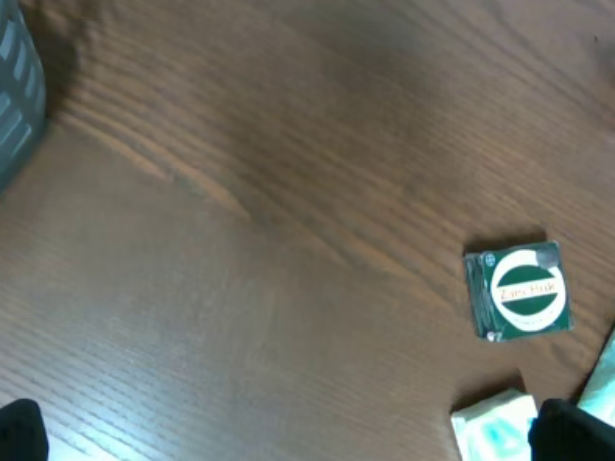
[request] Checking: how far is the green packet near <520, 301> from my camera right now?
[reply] approx. 0.343 m
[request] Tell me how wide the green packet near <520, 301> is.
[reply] approx. 0.065 m
